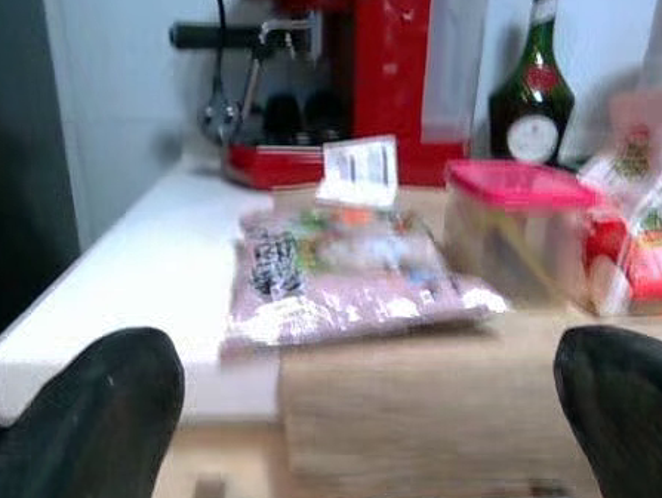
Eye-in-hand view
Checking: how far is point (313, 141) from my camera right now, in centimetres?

63.3

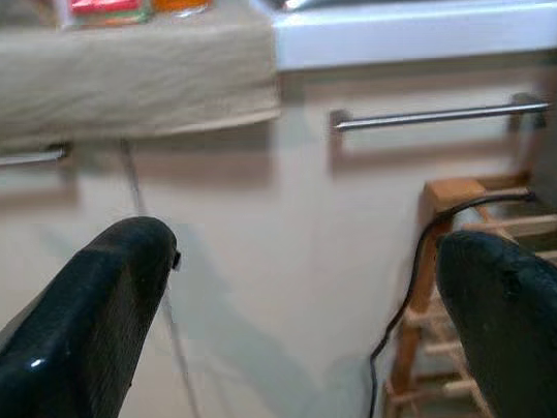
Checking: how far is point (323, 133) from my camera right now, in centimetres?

39.3

